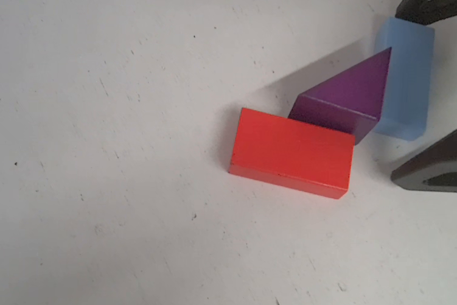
wondering how long the red block @ (290, 153) is
Use m. 0.058 m
How far does the teal block @ (403, 36) lie from the point of view of this shot? Use m. 0.220 m
Would a 0.02 m slot accommodate the red block @ (290, 153) widthwise? no
Distance from the red block @ (290, 153) to the teal block @ (403, 36)? Use m. 0.091 m
